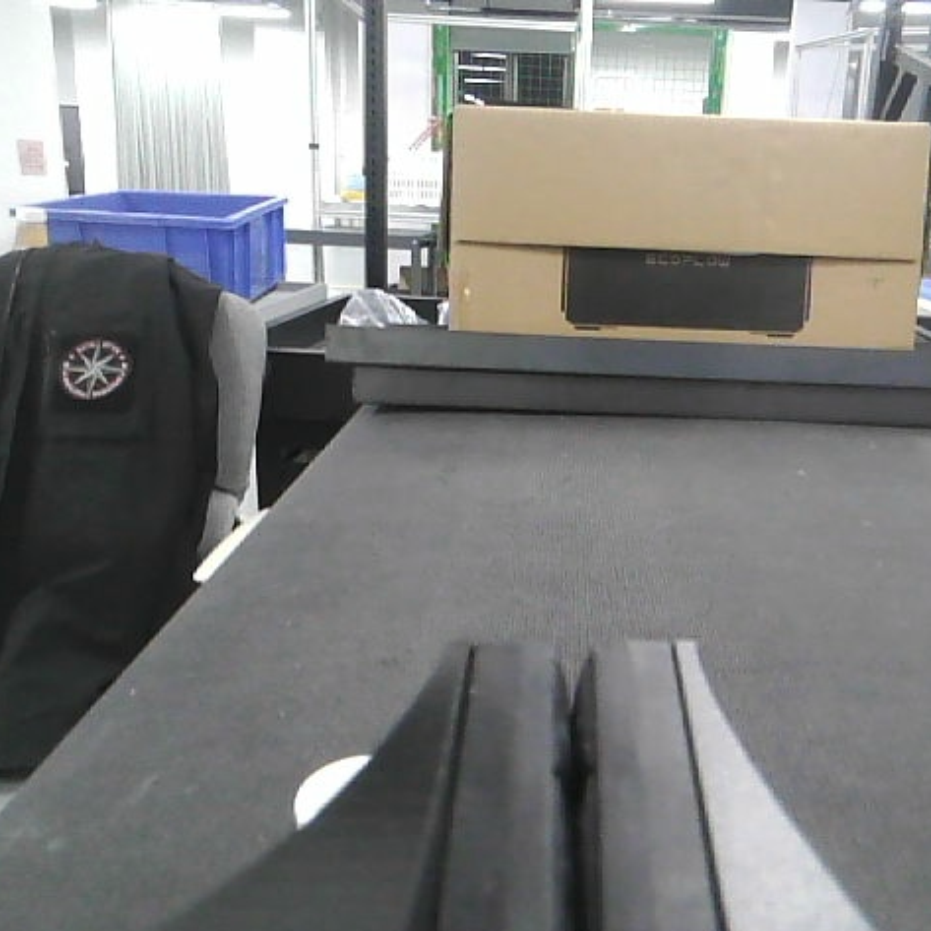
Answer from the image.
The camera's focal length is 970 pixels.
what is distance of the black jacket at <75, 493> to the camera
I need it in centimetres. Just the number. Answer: 104.5
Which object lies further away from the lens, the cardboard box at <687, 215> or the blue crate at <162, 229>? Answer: blue crate
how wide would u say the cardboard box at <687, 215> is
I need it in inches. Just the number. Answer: 8.5
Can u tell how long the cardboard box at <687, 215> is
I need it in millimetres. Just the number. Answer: 470
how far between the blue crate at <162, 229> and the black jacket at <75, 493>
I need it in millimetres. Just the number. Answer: 601
